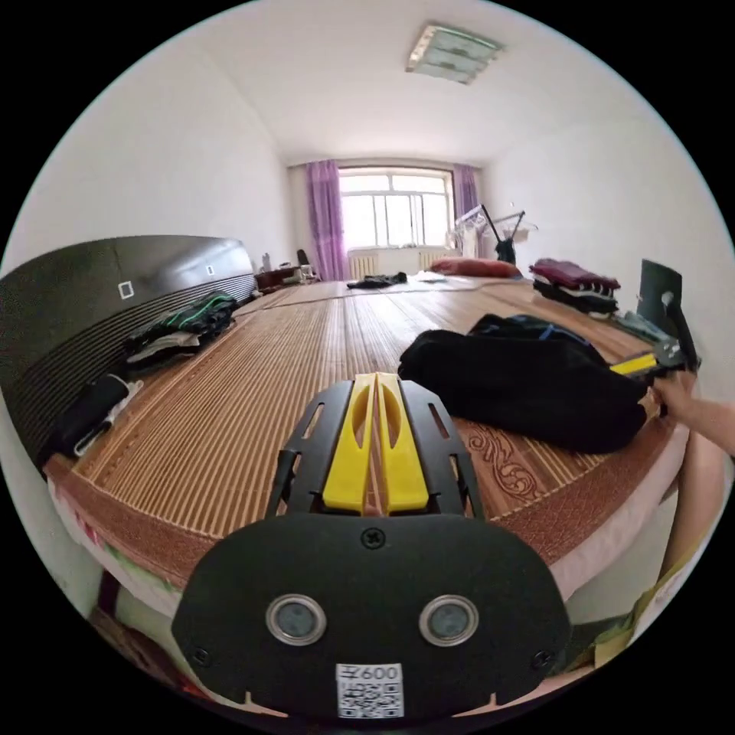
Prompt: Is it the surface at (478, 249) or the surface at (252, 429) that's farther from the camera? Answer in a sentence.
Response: Checking the surface at (478, 249) against the surface at (252, 429), the farther from the camera turns out to be the surface at (478, 249).

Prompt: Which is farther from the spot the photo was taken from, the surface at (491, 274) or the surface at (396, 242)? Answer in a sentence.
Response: Between the surface at (491, 274) and the surface at (396, 242), the one lying at greater depth is the surface at (396, 242).

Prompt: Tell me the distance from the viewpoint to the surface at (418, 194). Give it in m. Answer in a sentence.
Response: The estimated depth of the surface at (418, 194) from the camera is 3.81 metres.

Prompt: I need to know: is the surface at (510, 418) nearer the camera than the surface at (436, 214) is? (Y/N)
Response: Y

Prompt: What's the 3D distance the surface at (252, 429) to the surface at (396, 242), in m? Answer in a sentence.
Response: Taking depth into account, the surface at (252, 429) and the surface at (396, 242) are 5.11 metres apart.

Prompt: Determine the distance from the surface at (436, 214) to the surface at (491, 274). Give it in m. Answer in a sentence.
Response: A string stretched from the surface at (436, 214) to the surface at (491, 274) would measure 3.86 metres.

